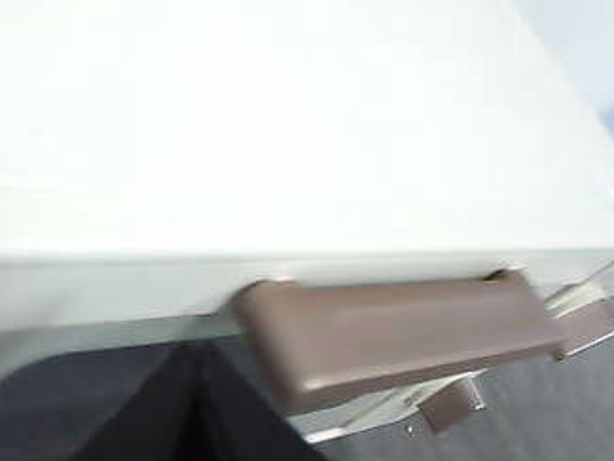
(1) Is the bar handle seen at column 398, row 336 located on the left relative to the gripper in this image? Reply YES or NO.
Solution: NO.
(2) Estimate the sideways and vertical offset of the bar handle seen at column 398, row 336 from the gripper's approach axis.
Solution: Move 1.9 inches to the right and 1.4 inches down.
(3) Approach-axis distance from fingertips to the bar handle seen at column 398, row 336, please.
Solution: 3.2 inches in the pointing direction.
